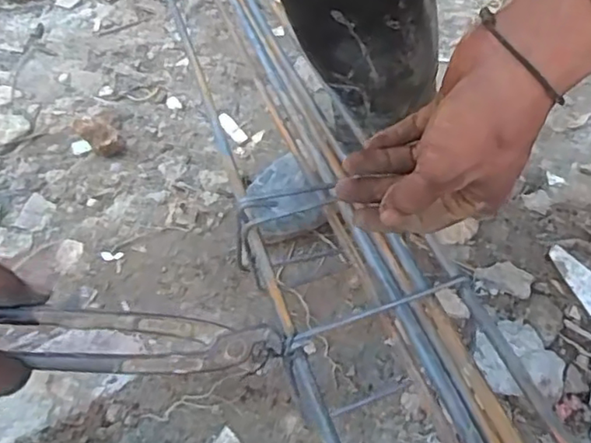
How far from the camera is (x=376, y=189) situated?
401 mm

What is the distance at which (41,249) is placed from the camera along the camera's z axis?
727 mm

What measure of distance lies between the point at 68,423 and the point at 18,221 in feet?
0.899

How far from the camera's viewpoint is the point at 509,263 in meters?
0.636

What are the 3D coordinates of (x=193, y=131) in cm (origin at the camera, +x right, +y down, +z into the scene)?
(-13.6, -12.3, 84.9)

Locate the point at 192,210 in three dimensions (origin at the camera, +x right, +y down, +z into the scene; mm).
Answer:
(-119, -14, 742)

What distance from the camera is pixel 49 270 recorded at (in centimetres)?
70.0

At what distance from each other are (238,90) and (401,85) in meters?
0.351

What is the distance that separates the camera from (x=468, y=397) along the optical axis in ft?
1.230

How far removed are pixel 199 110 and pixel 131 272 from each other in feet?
0.928

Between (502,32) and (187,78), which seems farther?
(187,78)

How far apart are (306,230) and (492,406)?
36.7cm

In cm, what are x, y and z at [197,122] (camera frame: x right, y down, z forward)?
(-13.2, -13.7, 85.8)

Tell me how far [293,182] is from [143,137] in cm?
27.1

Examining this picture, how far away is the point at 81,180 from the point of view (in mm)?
799

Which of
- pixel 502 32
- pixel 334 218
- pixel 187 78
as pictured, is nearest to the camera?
pixel 502 32

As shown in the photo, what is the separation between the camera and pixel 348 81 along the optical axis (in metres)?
0.572

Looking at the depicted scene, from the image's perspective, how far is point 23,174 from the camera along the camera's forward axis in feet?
2.671

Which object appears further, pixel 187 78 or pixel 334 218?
pixel 187 78

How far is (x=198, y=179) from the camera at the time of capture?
30.59 inches

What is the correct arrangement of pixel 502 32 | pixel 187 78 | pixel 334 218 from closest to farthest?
pixel 502 32 < pixel 334 218 < pixel 187 78

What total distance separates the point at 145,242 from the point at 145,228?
0.022 meters

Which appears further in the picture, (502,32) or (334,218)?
(334,218)
